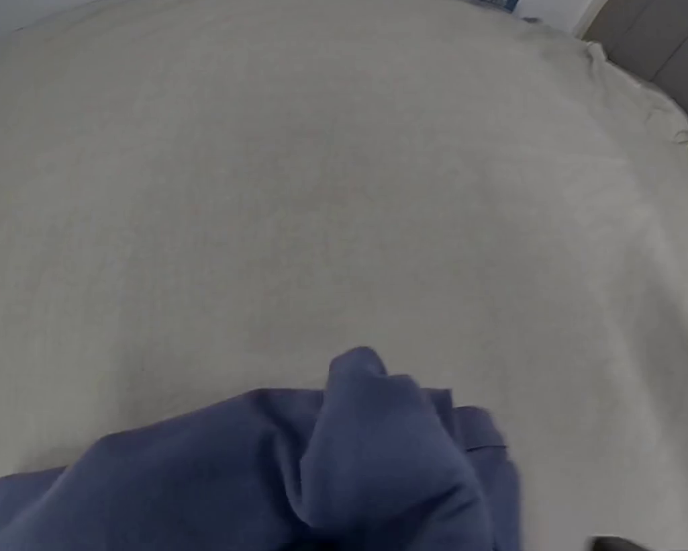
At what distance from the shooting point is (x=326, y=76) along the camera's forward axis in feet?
1.098

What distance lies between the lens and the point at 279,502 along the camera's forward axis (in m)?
0.137

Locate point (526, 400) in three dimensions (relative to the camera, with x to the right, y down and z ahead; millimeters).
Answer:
(95, 64, 175)

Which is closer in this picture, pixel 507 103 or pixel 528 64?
pixel 507 103

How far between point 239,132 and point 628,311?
1.027 ft

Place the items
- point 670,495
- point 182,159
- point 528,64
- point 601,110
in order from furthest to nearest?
point 528,64, point 601,110, point 182,159, point 670,495

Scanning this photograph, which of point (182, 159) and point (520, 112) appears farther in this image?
point (520, 112)

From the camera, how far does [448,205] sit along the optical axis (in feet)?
0.823

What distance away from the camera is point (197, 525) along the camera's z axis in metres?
0.130

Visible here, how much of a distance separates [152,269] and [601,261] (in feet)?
0.994

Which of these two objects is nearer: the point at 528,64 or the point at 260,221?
the point at 260,221

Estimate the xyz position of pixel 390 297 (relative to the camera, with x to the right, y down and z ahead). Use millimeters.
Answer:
(24, 11, 201)

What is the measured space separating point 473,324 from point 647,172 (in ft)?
1.212

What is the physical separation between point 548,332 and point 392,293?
0.098 m

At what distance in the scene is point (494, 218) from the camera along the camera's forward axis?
0.826 feet

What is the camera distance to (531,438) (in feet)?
0.534

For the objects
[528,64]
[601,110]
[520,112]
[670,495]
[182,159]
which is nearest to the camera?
[670,495]

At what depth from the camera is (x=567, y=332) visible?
0.671ft

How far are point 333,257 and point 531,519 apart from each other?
0.559 feet

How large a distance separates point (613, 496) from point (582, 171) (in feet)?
0.991

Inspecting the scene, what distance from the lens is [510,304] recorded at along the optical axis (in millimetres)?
210

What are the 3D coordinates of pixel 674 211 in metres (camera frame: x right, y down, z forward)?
(0.365, -0.102, 0.324)

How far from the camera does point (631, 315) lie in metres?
0.223
